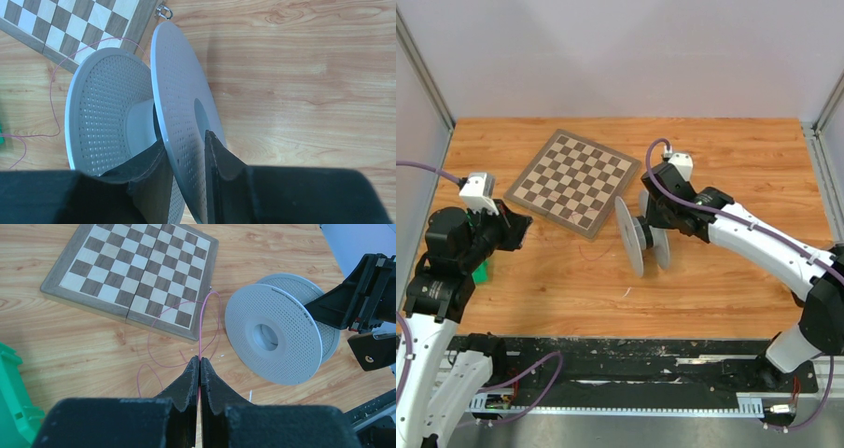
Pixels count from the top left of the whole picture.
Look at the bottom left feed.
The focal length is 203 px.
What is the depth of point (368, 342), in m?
0.565
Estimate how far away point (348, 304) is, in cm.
28.0
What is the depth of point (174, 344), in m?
0.408
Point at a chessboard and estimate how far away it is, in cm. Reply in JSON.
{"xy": [135, 268], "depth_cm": 40.3}
